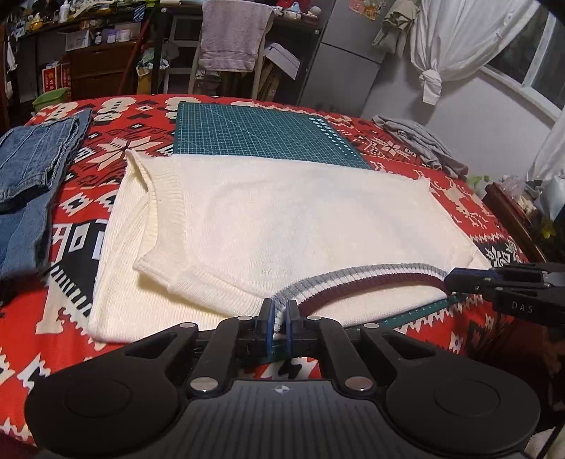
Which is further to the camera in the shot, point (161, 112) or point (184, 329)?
point (161, 112)

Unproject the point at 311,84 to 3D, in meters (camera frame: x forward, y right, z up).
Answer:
(1.465, 0.183, 1.048)

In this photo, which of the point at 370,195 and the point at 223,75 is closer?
the point at 370,195

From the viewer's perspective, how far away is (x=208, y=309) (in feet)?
0.521

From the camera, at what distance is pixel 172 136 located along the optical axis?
1.030ft

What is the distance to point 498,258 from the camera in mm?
328

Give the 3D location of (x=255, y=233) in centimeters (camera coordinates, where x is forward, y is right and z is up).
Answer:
(21.0, -2.2, 1.1)

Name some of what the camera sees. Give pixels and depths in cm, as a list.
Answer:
- cream knit sweater [282,219]: 22.9 cm
- green cutting mat [261,130]: 38.6 cm
- crumpled grey garment [420,141]: 53.0 cm
- towel [233,35]: 87.2 cm

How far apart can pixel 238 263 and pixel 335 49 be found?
1.711 m

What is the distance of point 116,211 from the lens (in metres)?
0.193

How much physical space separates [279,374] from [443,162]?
58.3 centimetres

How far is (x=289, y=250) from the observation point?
20.7cm

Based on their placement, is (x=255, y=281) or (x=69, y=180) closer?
(x=255, y=281)

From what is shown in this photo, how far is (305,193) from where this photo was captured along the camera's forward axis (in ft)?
0.864

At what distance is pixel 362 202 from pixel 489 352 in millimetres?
234

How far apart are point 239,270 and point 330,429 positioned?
14.7cm

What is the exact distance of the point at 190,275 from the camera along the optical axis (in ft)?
0.542

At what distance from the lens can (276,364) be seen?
6.23 inches
